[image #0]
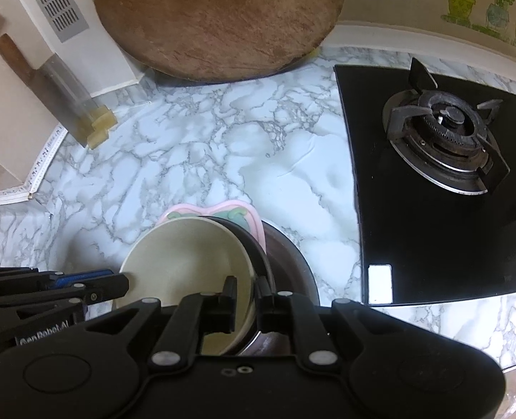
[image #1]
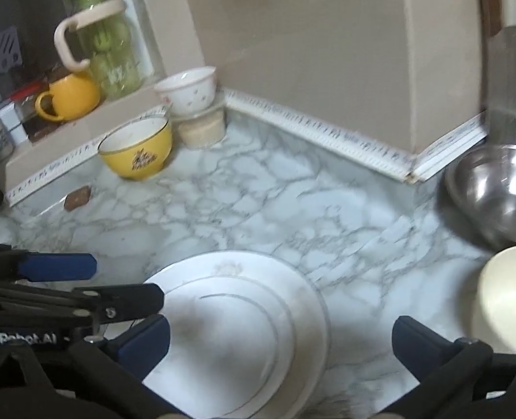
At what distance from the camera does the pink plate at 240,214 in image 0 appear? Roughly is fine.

The pink plate at 240,214 in image 0 is at a depth of 22 centimeters.

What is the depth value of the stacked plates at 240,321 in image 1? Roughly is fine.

The camera sees the stacked plates at 240,321 in image 1 at a depth of 30 centimeters.

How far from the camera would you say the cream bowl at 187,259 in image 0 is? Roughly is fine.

The cream bowl at 187,259 in image 0 sits 19 centimeters from the camera.

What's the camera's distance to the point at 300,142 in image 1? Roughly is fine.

The point at 300,142 in image 1 has a depth from the camera of 49 centimeters.

